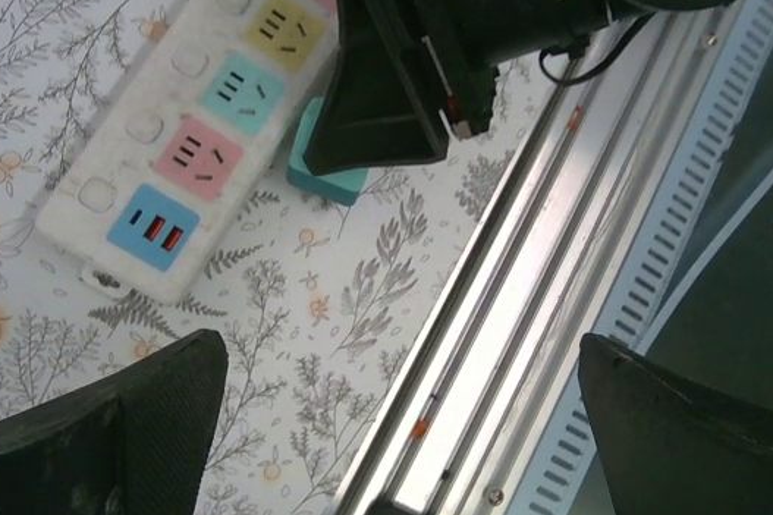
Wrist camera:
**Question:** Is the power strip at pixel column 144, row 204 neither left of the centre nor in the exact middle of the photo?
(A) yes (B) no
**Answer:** B

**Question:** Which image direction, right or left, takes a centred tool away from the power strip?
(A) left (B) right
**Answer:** B

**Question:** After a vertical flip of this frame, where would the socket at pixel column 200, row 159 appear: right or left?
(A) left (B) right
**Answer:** A

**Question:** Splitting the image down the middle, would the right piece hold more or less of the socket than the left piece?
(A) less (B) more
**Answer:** A

